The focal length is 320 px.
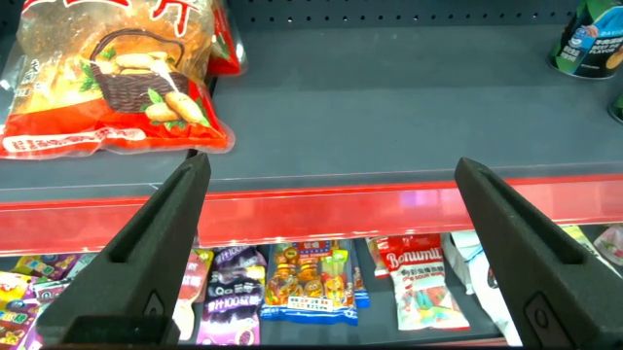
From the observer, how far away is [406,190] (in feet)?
0.738

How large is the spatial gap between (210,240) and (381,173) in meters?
0.133

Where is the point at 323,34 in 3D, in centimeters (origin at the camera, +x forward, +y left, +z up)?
(42.0, -1.6, 19.5)

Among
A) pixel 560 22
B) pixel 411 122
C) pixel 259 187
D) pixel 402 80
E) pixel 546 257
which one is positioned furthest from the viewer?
pixel 560 22

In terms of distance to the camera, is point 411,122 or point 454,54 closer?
point 411,122

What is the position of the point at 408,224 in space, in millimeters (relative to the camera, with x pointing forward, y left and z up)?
(240, -73, -32)

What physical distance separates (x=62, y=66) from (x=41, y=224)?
11.5 centimetres

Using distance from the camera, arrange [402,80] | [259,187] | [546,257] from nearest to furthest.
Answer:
1. [546,257]
2. [259,187]
3. [402,80]

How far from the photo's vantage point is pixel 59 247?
0.750 feet

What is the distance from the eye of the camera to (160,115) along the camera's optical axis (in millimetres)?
241

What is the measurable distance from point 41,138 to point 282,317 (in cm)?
41.6

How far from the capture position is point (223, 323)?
20.95 inches

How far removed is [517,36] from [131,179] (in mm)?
487

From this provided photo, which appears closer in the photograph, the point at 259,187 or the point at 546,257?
the point at 546,257

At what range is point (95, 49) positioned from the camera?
23.3 centimetres

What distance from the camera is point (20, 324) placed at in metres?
0.546

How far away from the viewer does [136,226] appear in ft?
0.285

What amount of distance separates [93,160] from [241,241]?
0.128m

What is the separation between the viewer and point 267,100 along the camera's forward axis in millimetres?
305

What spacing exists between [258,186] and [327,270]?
0.384 m

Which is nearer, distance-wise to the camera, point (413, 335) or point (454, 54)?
point (454, 54)

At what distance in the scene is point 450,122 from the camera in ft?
0.924

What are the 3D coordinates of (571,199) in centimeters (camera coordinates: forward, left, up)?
(24.0, -19.7, -1.3)
